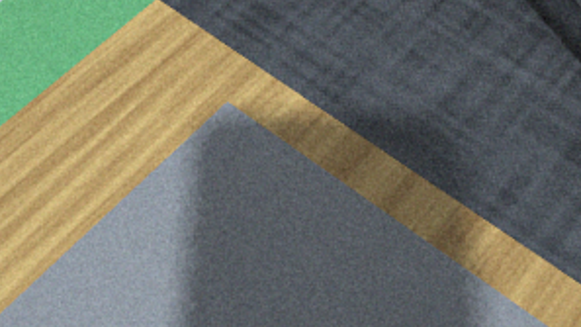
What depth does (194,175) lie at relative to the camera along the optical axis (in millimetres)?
134

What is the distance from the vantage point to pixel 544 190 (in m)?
0.139

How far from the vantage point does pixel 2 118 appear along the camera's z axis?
5.36 inches

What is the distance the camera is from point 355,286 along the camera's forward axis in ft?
0.412

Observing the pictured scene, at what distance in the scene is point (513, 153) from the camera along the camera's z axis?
142 mm

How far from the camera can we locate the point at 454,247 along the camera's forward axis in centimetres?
13.1

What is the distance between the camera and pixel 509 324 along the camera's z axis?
0.410 feet

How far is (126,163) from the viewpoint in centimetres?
13.4

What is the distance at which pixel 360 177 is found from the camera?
136mm
